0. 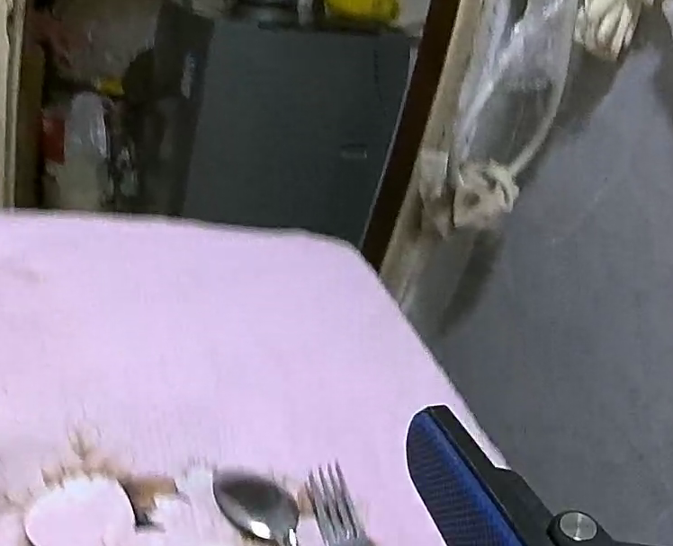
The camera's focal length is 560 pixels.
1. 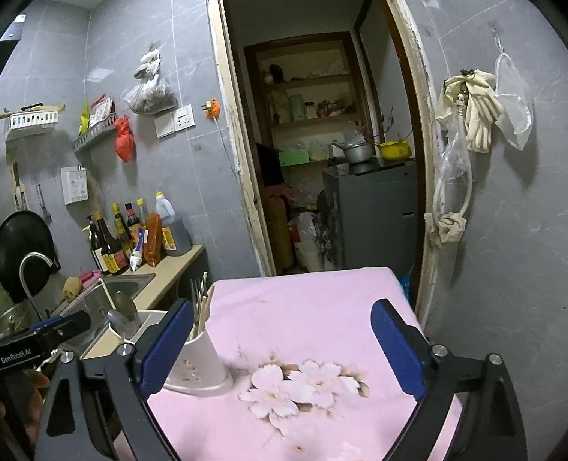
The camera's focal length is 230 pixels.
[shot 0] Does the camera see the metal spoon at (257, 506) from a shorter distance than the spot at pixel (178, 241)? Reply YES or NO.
YES.
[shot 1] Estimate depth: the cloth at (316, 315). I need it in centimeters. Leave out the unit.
42.6
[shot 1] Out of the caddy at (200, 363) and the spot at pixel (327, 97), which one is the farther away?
spot at pixel (327, 97)
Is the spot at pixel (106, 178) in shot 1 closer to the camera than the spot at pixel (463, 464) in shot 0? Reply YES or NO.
NO.
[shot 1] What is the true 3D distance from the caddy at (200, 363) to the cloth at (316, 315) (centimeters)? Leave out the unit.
24.4
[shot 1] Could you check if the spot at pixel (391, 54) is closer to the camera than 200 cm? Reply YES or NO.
YES.
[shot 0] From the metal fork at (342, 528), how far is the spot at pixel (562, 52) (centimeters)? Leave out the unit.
70.3
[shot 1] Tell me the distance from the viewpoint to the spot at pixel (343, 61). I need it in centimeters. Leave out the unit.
160.7
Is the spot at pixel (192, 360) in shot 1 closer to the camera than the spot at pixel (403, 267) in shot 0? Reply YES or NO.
YES.
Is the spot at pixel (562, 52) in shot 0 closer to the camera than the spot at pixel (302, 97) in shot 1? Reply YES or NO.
YES.
